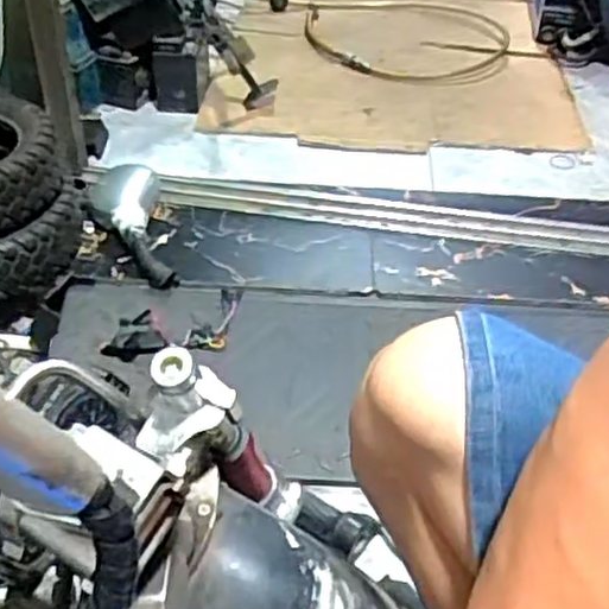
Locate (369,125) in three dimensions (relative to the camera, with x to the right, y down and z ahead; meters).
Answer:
(0.120, -0.331, 1.435)

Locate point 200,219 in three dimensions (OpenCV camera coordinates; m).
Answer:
(-0.157, -0.130, 1.199)

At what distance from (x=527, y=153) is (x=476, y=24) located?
23.96 inches

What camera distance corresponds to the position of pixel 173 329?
3.360 feet

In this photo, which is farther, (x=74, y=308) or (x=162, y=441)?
(x=74, y=308)

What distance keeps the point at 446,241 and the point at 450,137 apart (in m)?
0.334

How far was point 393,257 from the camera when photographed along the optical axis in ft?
3.742

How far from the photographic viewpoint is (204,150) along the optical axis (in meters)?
1.321

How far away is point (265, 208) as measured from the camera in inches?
47.96

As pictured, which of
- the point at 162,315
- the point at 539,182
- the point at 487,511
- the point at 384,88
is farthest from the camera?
the point at 384,88

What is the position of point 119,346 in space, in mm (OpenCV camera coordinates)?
(-231, 51, 1010)

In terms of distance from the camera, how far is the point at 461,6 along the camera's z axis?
6.292 feet

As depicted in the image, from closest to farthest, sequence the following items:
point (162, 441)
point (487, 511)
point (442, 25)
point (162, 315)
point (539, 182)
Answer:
point (487, 511) → point (162, 441) → point (162, 315) → point (539, 182) → point (442, 25)

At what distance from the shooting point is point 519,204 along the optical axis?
1.247m

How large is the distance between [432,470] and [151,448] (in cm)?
17.3

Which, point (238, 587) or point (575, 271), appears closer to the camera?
point (238, 587)

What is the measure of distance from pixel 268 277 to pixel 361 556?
405 mm

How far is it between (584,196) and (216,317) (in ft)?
2.165

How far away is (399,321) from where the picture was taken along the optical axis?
105.7cm

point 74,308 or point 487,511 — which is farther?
point 74,308

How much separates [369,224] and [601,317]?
0.362 meters

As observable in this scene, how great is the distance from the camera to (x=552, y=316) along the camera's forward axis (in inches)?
42.09

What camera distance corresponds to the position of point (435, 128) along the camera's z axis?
143.9 cm
